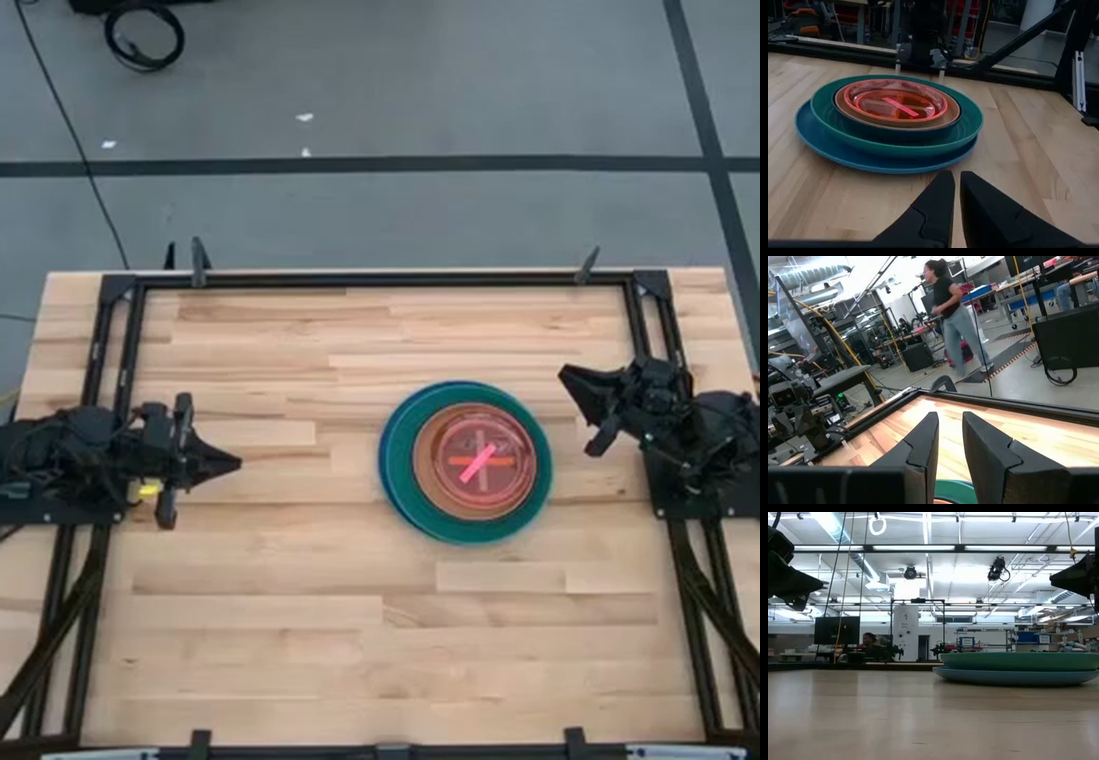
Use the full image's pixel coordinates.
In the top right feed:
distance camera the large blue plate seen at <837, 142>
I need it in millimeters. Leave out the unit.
360
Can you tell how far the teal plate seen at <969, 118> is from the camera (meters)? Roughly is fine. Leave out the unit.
0.45
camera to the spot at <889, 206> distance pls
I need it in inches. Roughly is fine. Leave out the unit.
12
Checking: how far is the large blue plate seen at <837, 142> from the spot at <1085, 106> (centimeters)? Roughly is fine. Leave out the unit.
61
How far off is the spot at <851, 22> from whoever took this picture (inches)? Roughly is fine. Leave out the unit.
153
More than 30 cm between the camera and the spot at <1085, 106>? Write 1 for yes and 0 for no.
1
